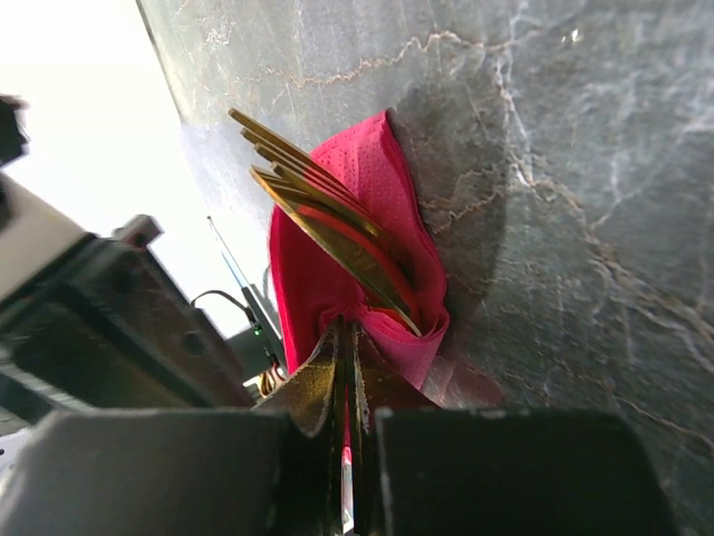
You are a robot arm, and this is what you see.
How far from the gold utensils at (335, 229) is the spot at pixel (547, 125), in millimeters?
48 mm.
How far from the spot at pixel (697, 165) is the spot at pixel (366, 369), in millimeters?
72 mm.
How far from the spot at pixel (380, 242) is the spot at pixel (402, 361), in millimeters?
34 mm.
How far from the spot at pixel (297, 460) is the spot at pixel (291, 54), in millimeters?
111 mm.
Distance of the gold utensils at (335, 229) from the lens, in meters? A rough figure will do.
0.09 m.
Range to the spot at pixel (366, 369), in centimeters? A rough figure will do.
10 cm.
